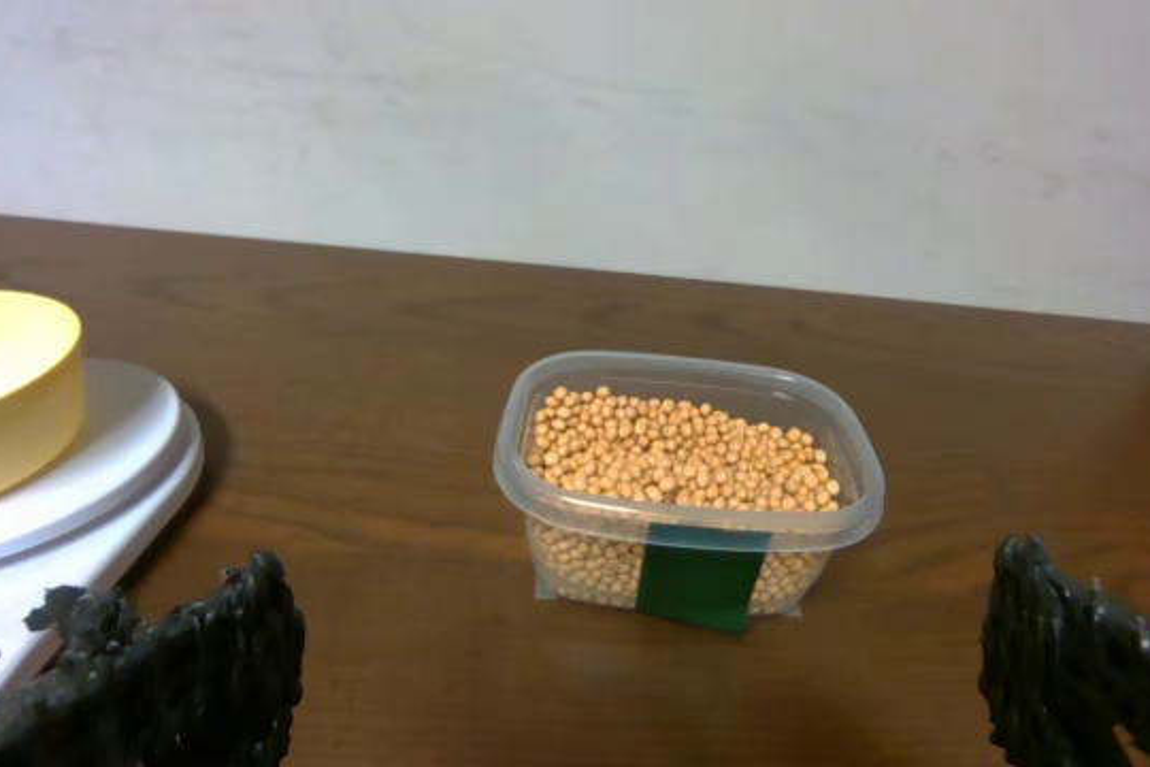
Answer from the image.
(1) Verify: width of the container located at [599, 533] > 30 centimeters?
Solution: No
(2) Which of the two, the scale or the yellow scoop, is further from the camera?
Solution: yellow scoop
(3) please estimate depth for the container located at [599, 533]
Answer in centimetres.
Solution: 25.6
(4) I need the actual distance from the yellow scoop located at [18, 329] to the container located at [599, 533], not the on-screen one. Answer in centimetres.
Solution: 28.0
